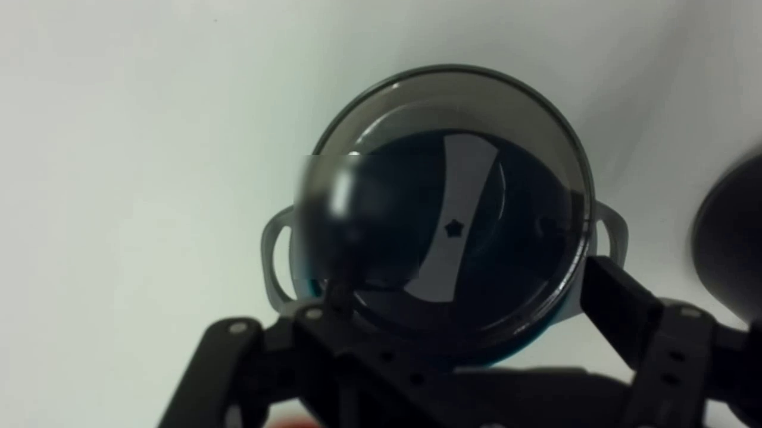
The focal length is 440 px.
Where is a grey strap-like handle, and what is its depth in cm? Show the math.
Location: (464, 184)
Edge pixels: (429, 300), (473, 135)
Span in the image = sqrt((473 - 429)**2 + (300 - 135)**2) = 171 px
Actual span ~ 6.4 cm
Depth = focal length * actual span / span in the image = 440 * 6.4 / 171 = 16.5 cm
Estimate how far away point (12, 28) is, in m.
0.22
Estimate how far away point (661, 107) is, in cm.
23.5
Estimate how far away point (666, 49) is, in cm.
22.4
